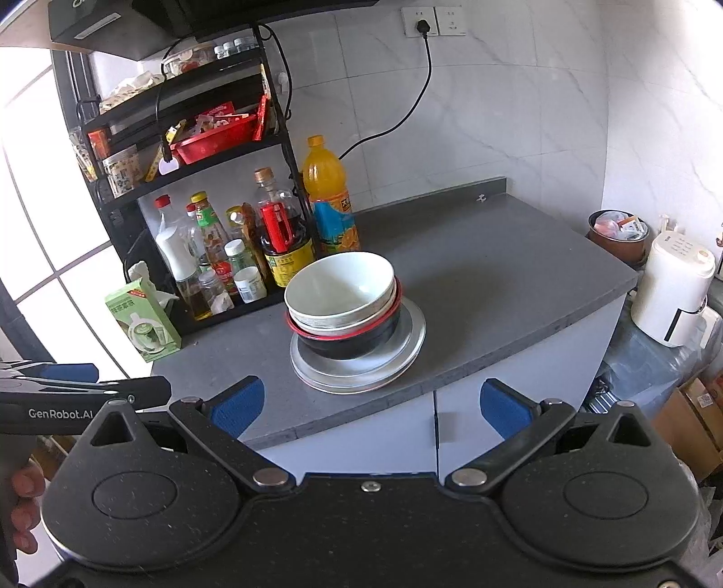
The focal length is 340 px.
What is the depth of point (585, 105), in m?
0.860
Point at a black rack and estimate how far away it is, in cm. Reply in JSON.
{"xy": [217, 82], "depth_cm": 56.2}
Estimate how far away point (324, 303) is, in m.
0.520
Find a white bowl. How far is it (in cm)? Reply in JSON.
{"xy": [342, 288], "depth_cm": 53.2}
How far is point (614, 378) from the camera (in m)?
0.801
